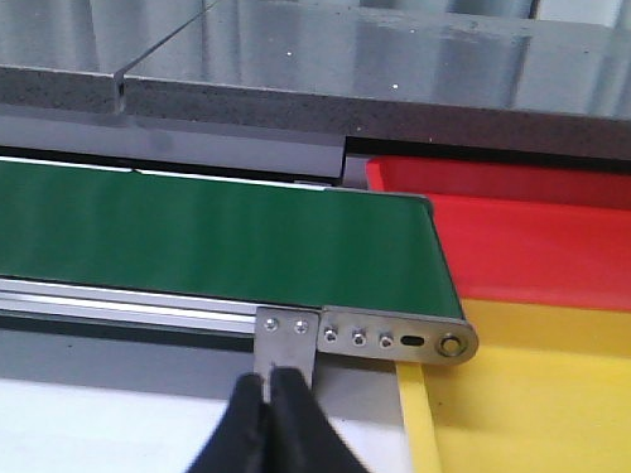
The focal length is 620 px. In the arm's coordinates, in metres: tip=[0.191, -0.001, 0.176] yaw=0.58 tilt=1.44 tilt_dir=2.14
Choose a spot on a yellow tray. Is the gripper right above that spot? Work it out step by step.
Yellow tray: pixel (540, 438)
Spot straight below the gripper: below the image
Gap right in the image ≈ 0.152 m
Gap up in the image ≈ 0.165 m
Image right, in the arm's axes = (cos(yaw), sin(yaw)) = (cos(0.58), sin(0.58)) = (0.836, 0.548)
Image up, in the arm's axes = (-sin(yaw), cos(yaw)) = (-0.548, 0.836)
Move = gap right × image right + gap up × image up = 0.152 × (0.836, 0.548) + 0.165 × (-0.548, 0.836) = (0.037, 0.221) m
Goal = tip + move = (0.191, -0.001) + (0.037, 0.221) = (0.228, 0.220) m
Distance to move = √(0.037² + 0.221²) = 0.224 m
Lined up (within 0.02 m)? 0.224 ≥ 0.02, so no
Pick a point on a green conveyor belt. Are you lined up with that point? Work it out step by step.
Green conveyor belt: pixel (249, 242)
Spot straight below the gripper: below the image
Gap right in the image ≈ -0.008 m
Gap up in the image ≈ 0.248 m
Image right, in the arm's axes = (cos(yaw), sin(yaw)) = (cos(0.58), sin(0.58)) = (0.836, 0.548)
Image up, in the arm's axes = (-sin(yaw), cos(yaw)) = (-0.548, 0.836)
Move = gap right × image right + gap up × image up = -0.008 × (0.836, 0.548) + 0.248 × (-0.548, 0.836) = (-0.143, 0.203) m
Goal = tip + move = (0.191, -0.001) + (-0.143, 0.203) = (0.048, 0.202) m
Distance to move = √((-0.143)² + 0.203²) = 0.248 m
Lined up (within 0.02 m)? 0.248 ≥ 0.02, so no
